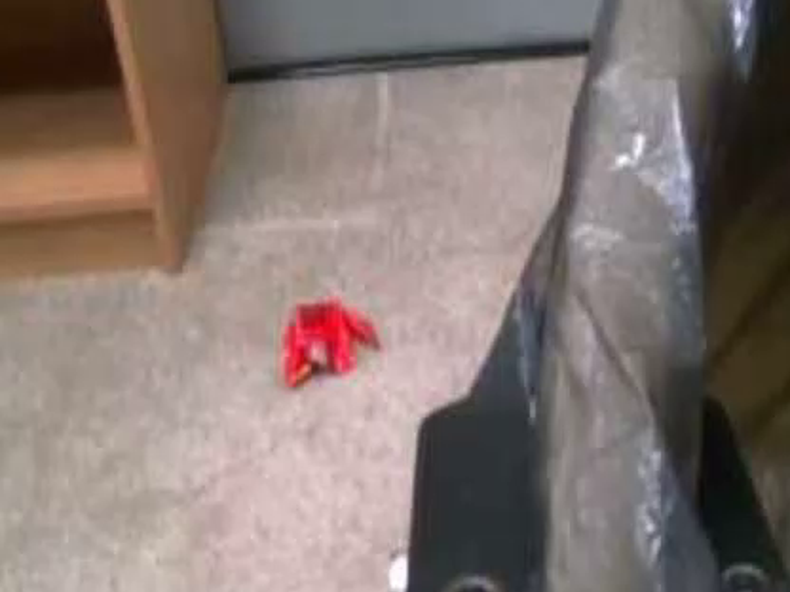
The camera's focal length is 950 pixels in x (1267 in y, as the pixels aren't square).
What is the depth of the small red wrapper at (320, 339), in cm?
85.0
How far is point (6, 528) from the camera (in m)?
0.733
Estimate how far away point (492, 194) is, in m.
1.015
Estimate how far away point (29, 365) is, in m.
0.862
